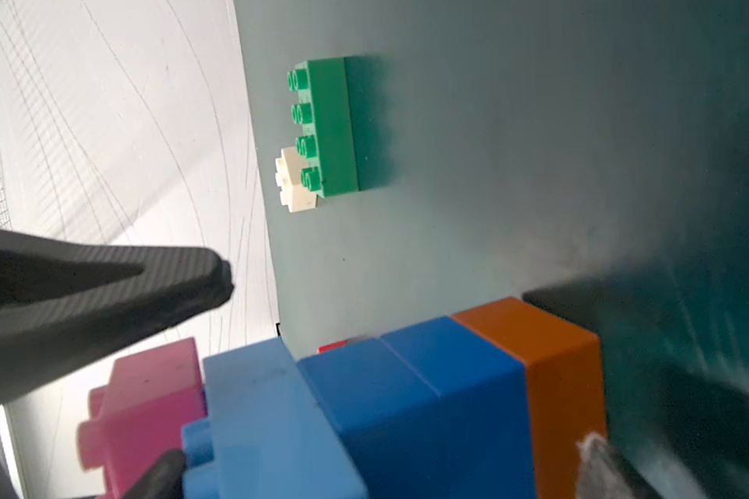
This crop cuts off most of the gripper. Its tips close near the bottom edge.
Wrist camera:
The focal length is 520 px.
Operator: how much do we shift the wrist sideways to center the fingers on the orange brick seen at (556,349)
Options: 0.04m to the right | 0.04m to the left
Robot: 0.04m to the right
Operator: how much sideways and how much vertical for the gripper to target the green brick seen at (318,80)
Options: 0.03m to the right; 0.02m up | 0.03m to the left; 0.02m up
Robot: 0.03m to the left; 0.02m up
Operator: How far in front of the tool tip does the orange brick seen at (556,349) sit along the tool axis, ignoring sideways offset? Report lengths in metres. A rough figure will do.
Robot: 0.02m
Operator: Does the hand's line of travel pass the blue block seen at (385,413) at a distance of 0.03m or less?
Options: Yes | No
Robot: Yes
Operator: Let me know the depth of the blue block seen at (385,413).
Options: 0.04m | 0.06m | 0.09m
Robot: 0.09m
